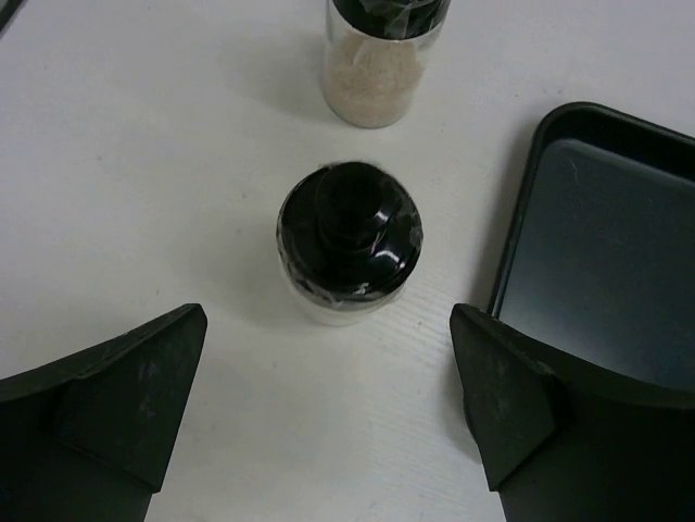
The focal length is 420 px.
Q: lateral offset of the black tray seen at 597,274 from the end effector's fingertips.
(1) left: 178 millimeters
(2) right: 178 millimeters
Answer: 2
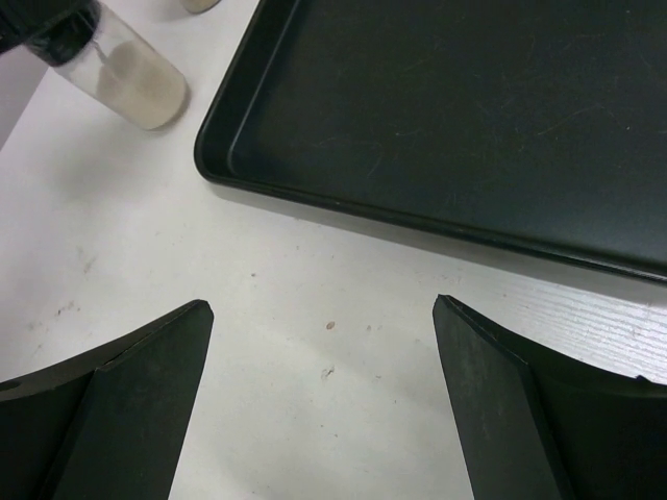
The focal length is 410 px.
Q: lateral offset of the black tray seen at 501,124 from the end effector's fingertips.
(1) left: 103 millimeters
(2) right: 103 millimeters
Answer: 2
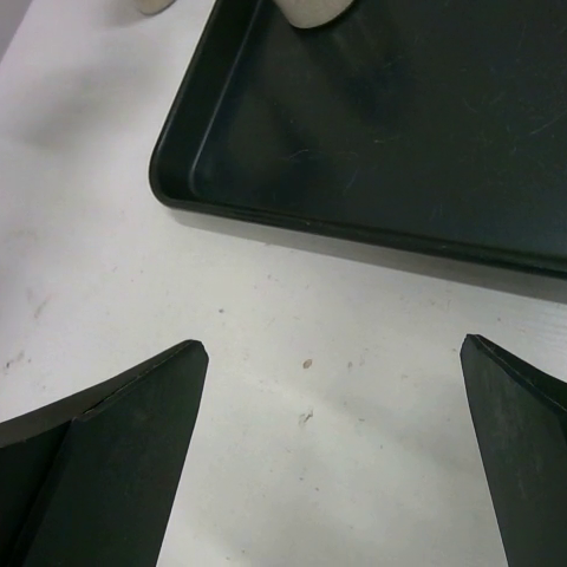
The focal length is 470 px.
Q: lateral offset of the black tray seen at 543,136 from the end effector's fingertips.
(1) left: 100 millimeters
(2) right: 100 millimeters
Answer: 2
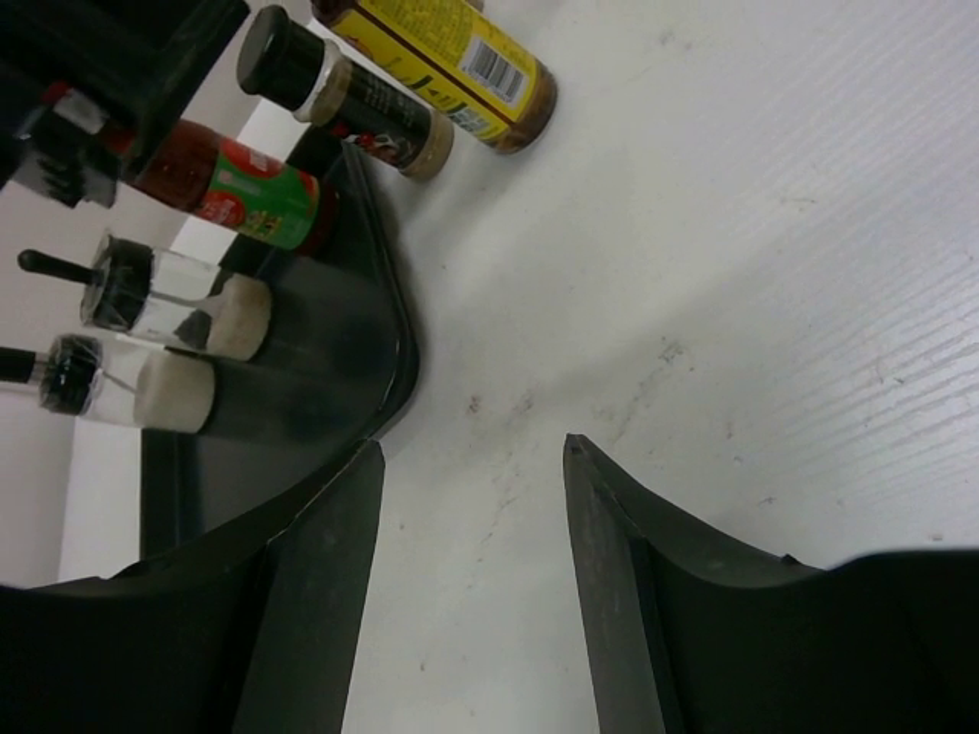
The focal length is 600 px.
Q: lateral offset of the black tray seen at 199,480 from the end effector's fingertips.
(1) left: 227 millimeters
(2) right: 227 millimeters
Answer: 1
